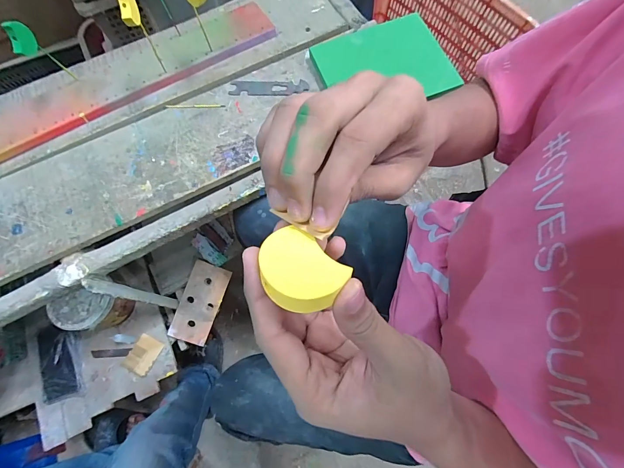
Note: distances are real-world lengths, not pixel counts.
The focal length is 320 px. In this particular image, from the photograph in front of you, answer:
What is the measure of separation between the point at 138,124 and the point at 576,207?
24.03 inches

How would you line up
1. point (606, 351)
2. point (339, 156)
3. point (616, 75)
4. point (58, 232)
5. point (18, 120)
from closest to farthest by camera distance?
point (339, 156) < point (606, 351) < point (616, 75) < point (58, 232) < point (18, 120)

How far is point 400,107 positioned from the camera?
14.7 centimetres

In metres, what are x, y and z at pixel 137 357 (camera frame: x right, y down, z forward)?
(-0.410, 0.291, 0.749)

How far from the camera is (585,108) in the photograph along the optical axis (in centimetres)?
22.1

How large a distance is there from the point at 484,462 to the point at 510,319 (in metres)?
0.101

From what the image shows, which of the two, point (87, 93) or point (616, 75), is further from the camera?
point (87, 93)

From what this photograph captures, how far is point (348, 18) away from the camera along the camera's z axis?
0.619m

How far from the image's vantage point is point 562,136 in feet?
0.779

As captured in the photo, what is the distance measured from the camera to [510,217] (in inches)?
10.40

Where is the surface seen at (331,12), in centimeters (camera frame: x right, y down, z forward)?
(3.7, -42.8, 61.3)

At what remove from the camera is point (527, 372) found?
0.717ft

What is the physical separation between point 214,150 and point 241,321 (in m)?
0.706

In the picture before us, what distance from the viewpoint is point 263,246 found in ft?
0.482

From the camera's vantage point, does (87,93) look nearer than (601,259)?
No

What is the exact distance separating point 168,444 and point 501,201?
0.612 m

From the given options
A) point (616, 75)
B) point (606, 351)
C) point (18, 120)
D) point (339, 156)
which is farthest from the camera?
point (18, 120)

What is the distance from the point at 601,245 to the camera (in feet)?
0.585

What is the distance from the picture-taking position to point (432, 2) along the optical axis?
1148 millimetres

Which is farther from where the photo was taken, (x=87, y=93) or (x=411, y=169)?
(x=87, y=93)

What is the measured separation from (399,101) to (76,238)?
538 mm

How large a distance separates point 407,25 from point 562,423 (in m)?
0.618

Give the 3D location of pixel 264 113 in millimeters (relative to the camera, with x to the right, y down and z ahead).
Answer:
(-80, -204, 541)
